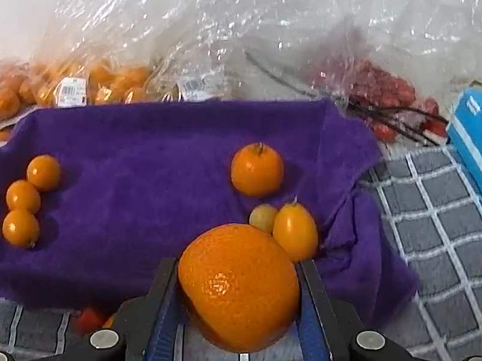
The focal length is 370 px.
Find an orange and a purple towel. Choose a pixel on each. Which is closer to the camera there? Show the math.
Orange: at (238, 280), depth ≈ 9.8 cm
Purple towel: at (144, 185), depth ≈ 32.5 cm
Depths: 9.8 < 32.5
Answer: orange
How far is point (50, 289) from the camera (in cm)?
22.4
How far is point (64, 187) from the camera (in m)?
0.326
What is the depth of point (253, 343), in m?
0.097
